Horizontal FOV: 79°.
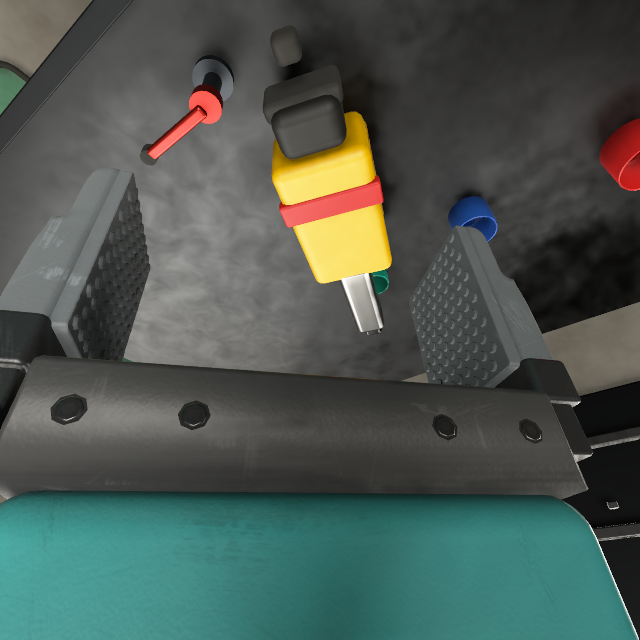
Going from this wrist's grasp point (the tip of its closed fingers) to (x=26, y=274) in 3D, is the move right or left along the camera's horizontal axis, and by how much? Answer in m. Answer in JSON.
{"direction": "left", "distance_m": 0.051}

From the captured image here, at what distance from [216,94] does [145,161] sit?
12.5cm

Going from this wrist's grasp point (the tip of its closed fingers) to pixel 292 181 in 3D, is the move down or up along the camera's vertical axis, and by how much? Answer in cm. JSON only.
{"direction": "up", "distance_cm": 15.1}

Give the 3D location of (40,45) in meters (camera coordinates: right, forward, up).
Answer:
(-0.790, 1.100, 0.776)

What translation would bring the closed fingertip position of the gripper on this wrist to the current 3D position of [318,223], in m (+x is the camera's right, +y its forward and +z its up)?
(0.006, 0.417, 0.111)

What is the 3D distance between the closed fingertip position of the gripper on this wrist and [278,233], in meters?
0.59

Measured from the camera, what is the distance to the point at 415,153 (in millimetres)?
586

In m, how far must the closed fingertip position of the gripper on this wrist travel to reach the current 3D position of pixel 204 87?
0.40

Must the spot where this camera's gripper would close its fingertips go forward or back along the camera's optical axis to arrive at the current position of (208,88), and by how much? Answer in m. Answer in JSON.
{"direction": "forward", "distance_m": 0.306}

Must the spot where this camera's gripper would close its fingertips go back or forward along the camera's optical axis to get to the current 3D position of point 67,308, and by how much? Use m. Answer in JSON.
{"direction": "back", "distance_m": 0.053}

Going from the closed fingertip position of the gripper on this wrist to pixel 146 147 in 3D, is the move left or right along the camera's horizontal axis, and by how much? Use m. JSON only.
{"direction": "left", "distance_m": 0.206}

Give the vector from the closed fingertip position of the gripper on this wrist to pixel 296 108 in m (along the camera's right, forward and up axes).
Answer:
(-0.019, 0.312, 0.215)

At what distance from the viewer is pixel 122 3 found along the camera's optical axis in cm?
42.1

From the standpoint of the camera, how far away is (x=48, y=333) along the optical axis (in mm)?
72

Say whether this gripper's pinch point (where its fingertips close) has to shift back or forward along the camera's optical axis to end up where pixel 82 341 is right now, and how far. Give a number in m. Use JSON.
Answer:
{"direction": "back", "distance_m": 0.048}

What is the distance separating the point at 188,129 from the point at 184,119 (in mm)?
11

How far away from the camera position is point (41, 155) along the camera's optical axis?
56.3 centimetres

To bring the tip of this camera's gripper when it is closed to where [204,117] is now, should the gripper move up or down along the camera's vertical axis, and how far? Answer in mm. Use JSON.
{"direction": "up", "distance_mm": 208}

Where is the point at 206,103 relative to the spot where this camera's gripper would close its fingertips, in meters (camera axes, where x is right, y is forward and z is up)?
(-0.120, 0.310, 0.220)
